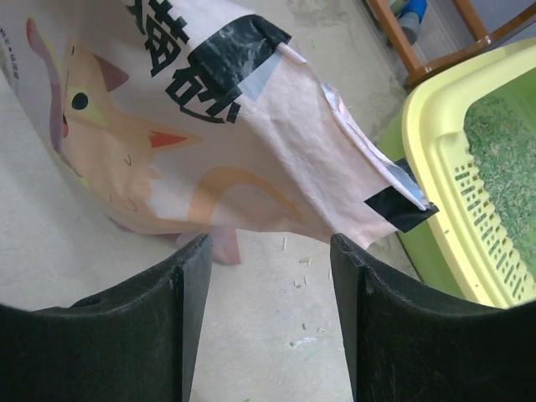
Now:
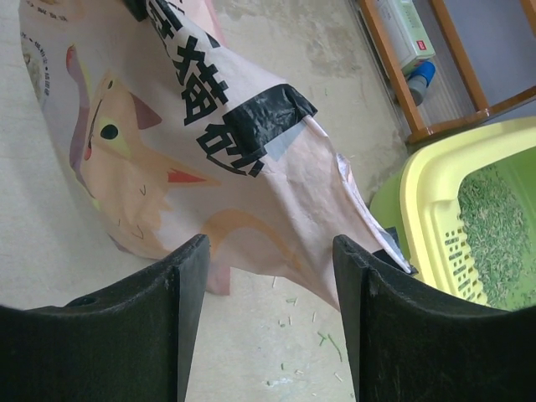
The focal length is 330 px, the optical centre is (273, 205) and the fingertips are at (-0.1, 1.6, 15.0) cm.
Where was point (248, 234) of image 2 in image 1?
[242, 191]
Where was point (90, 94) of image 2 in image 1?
[58, 67]
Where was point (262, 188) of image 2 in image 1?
[244, 134]
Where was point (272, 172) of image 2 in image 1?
[251, 114]
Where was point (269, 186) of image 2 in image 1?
[250, 130]
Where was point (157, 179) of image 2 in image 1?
[140, 146]
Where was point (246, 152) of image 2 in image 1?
[219, 94]
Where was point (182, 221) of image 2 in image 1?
[173, 187]
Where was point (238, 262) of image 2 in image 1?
[238, 222]
